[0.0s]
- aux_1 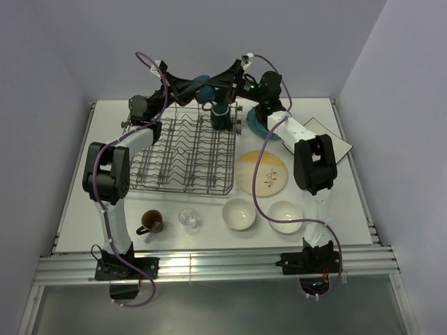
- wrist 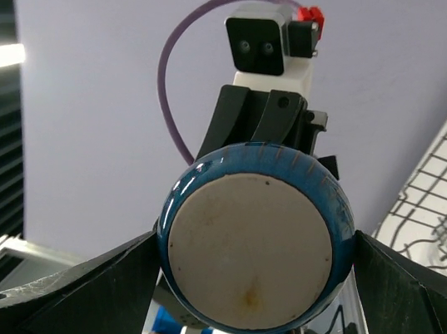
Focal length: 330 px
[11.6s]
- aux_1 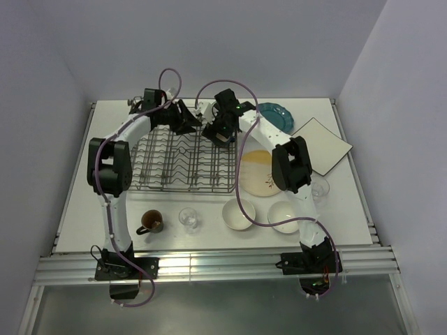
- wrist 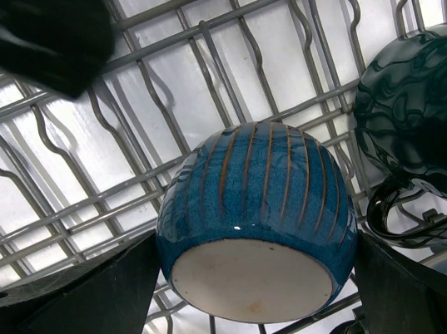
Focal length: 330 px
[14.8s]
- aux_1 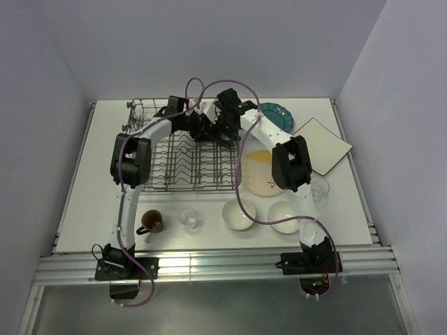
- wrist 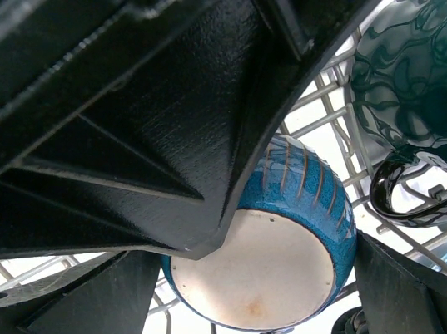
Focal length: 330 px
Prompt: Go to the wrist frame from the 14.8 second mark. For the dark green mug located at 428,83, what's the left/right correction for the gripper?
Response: 6.6 centimetres right

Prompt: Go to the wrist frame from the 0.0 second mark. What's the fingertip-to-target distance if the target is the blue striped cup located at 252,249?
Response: 2.5 centimetres

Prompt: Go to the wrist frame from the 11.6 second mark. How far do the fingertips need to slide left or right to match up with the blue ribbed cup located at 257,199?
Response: 0.2 centimetres right

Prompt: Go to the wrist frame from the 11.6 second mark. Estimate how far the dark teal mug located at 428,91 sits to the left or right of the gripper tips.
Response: 7.3 centimetres right

